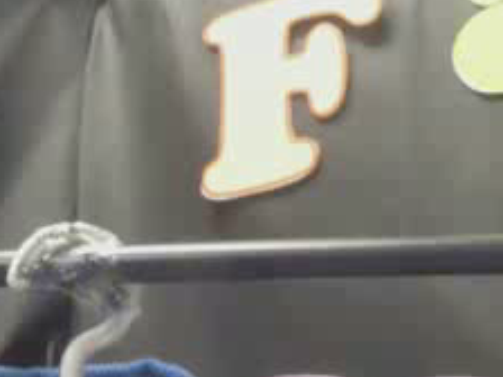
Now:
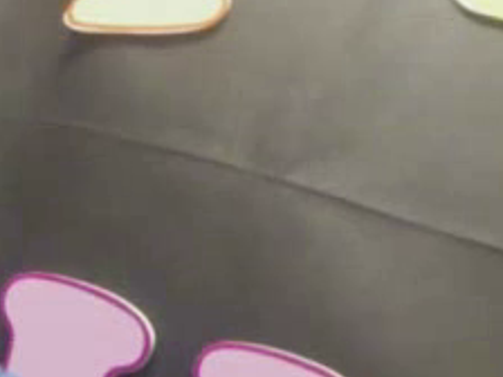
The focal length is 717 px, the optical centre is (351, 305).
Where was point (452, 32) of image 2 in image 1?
[477, 113]
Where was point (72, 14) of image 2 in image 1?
[207, 187]
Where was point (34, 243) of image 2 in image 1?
[261, 358]
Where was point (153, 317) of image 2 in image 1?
out of view
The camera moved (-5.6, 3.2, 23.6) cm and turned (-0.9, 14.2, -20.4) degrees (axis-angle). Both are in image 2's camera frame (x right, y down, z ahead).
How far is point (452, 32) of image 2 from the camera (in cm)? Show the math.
Same point in image 1: (477, 113)
Lens distortion: too large to triangulate
Estimated depth ≈ 54.8 cm
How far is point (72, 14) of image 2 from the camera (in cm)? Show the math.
Same point in image 1: (207, 187)
Lens distortion: too large to triangulate
Estimated depth ≈ 60.6 cm
